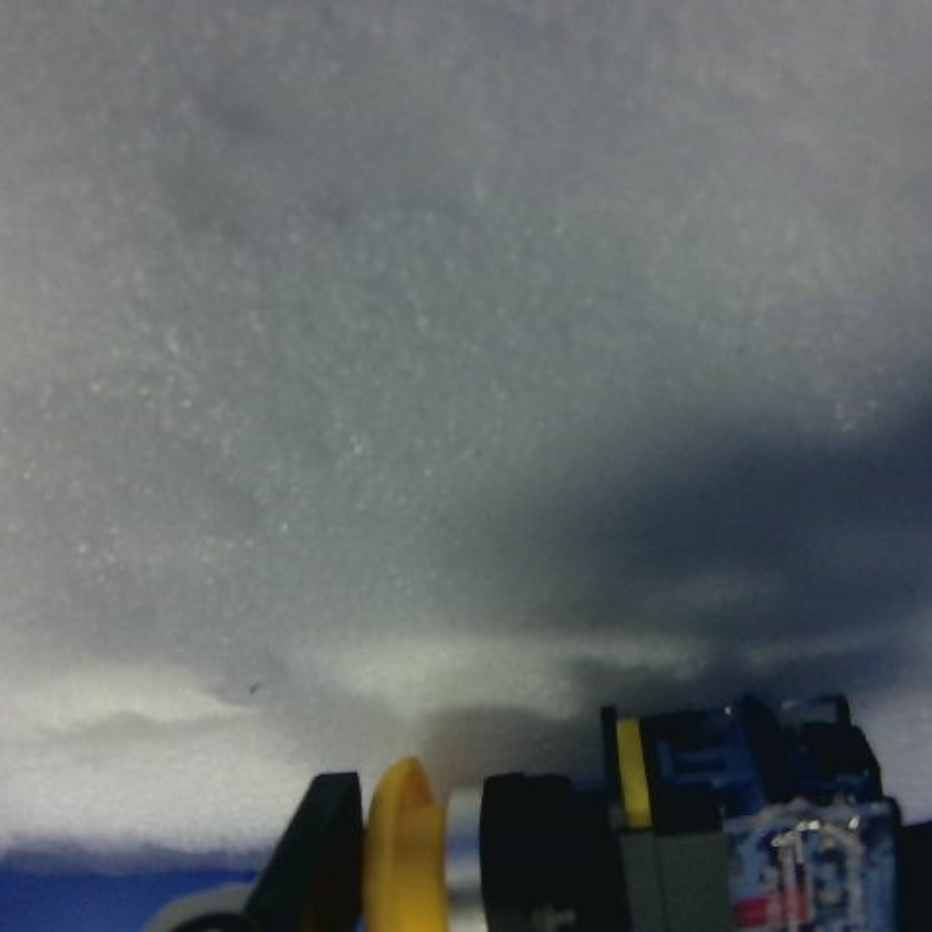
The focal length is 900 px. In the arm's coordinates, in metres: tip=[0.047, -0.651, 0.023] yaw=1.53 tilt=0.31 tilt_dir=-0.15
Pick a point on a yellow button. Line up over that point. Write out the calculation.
Yellow button: at (659, 853)
Where the gripper would land: (626, 792)
Error right in the image: about 0.003 m
Error up in the image: about 0.016 m (as if seen from straight overhead; perspective puts the point's pixel below the landing spot)
Image right, in the arm's axes = (cos(yaw), sin(yaw)) = (cos(1.53), sin(1.53)) = (0.041, 0.999)
Image up, in the arm's axes = (-sin(yaw), cos(yaw)) = (-0.999, 0.041)
Move = error right * image right + error up * image up = 0.003 * (0.041, 0.999) + 0.016 * (-0.999, 0.041) = (-0.016, 0.004) m
Target = tip + move = (0.047, -0.651) + (-0.016, 0.004) = (0.031, -0.647) m
Length of the move = sqrt((-0.016)^2 + 0.004^2) = 0.016 m
Lined up before the move (within 0.02 m)? 0.016 < 0.02, so yes
